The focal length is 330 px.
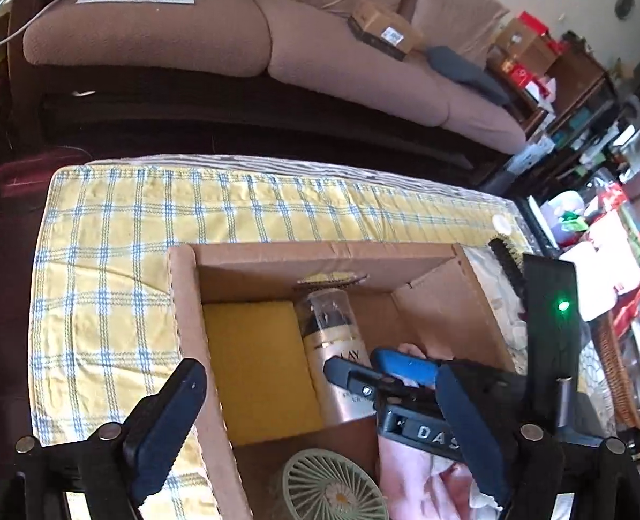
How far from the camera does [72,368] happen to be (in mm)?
172

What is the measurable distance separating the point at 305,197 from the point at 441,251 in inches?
6.54

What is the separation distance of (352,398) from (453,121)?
1099 mm

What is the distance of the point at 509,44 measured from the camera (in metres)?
1.533

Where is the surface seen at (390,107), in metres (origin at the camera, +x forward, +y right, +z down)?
(0.889, 0.207, -0.451)

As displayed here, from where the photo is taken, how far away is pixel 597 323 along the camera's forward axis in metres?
0.571

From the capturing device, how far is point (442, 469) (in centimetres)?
20.8

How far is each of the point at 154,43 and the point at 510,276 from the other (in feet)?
2.630

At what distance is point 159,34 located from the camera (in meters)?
0.524

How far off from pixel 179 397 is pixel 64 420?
0.518ft

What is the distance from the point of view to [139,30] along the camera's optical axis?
1.630ft

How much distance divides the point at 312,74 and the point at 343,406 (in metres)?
0.778

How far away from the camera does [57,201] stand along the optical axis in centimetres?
22.6

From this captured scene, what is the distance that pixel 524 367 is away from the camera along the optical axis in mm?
352

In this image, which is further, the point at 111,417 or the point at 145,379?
the point at 145,379

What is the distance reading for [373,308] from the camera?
31.1 cm

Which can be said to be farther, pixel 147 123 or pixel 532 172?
pixel 532 172

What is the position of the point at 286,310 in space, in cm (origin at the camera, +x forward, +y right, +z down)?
(24.1, -2.4, 3.7)

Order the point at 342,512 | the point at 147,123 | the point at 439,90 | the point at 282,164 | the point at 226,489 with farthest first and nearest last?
the point at 439,90
the point at 147,123
the point at 282,164
the point at 342,512
the point at 226,489

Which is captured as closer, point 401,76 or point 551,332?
point 551,332

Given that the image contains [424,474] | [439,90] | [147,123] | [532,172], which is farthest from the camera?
[532,172]

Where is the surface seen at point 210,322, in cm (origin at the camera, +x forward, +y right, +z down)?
(21.2, -7.4, 4.1)

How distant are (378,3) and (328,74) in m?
0.600
